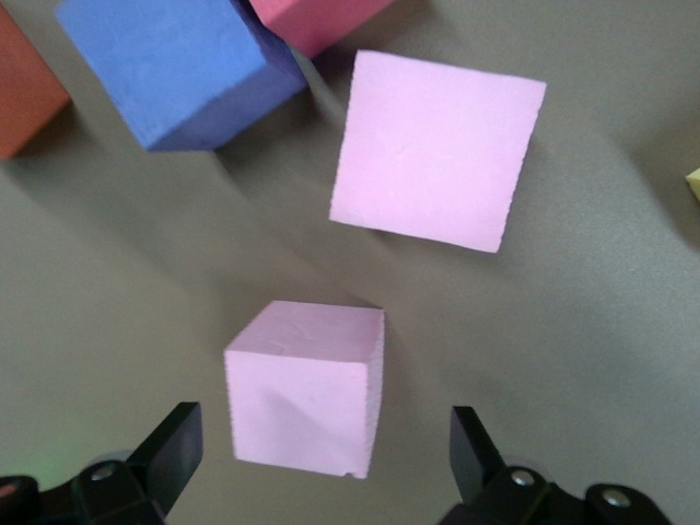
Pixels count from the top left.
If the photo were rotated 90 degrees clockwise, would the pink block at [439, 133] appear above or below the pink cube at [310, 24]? below
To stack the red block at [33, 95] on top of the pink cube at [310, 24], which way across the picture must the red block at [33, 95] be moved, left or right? right
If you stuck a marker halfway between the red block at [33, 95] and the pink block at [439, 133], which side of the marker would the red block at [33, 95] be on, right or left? left
